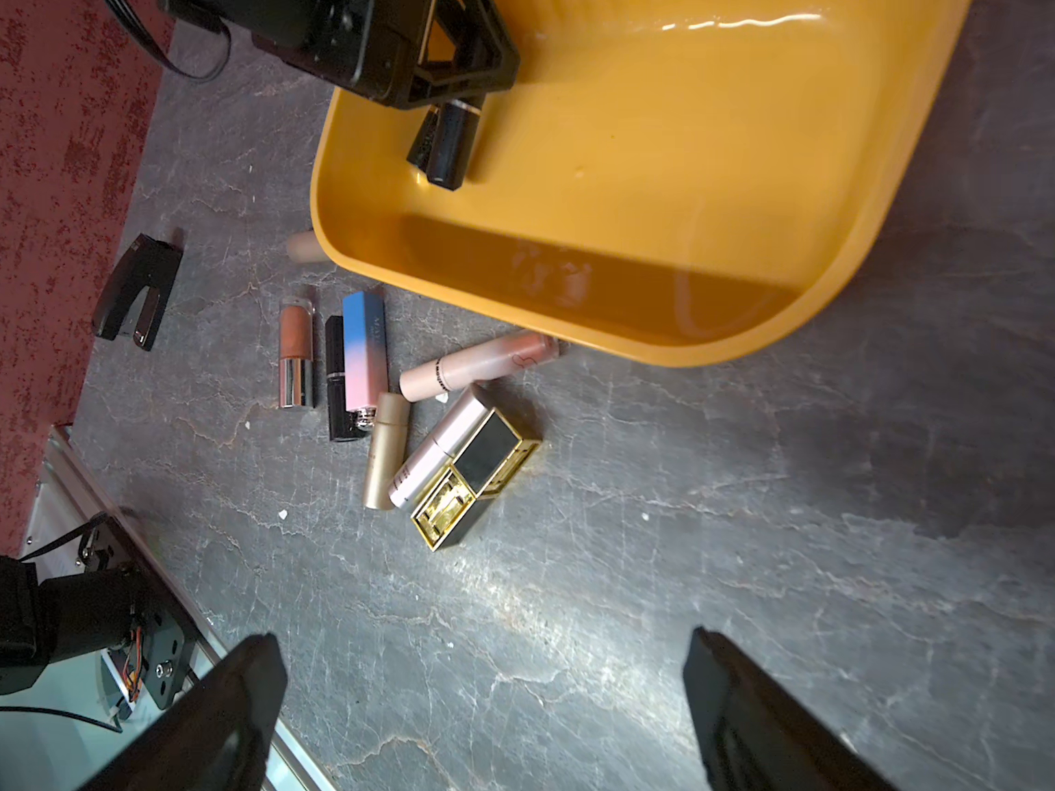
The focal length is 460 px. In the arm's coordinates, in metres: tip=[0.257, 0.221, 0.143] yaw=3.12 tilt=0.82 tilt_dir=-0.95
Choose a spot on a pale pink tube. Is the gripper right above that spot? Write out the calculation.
Pale pink tube: at (525, 348)
Where the gripper would land: (640, 567)
Gap right in the picture ≈ -0.046 m
Gap up in the picture ≈ 0.096 m
Picture right, in the arm's axes = (cos(yaw), sin(yaw)) = (cos(3.12), sin(3.12)) = (-1.000, 0.022)
Picture up, in the arm's axes = (-sin(yaw), cos(yaw)) = (-0.022, -1.000)
Move = gap right * picture right + gap up * picture up = -0.046 * (-1.000, 0.022) + 0.096 * (-0.022, -1.000) = (0.044, -0.097) m
Target = tip + move = (0.257, 0.221) + (0.044, -0.097) = (0.301, 0.124) m
Length of the move = sqrt(0.044^2 + (-0.097)^2) = 0.107 m
Lined up (within 0.02 m)? 0.107 >= 0.02, so no
